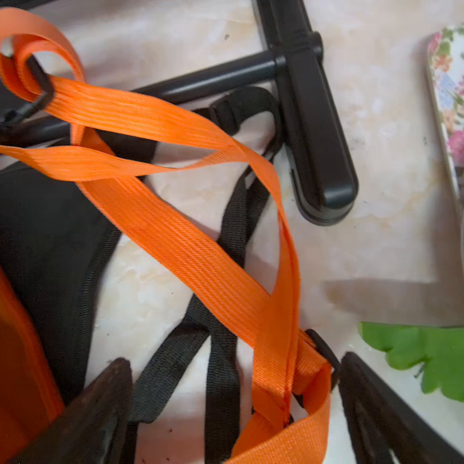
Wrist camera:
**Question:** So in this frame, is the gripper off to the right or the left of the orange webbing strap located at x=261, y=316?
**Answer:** left

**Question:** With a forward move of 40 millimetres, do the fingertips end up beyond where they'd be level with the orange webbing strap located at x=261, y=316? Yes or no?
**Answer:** no

